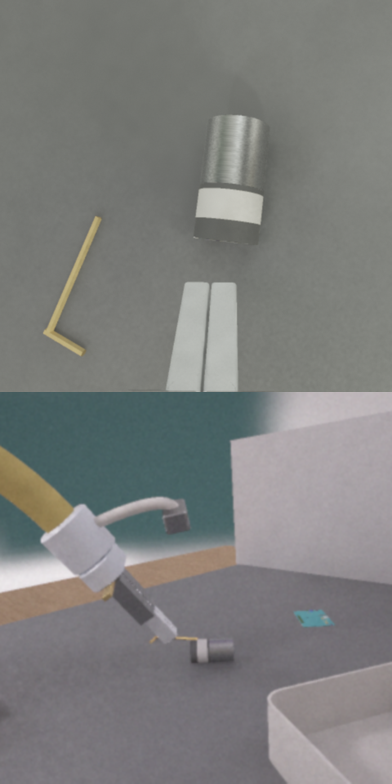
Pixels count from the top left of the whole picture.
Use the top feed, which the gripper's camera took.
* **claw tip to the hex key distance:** 4.2 in
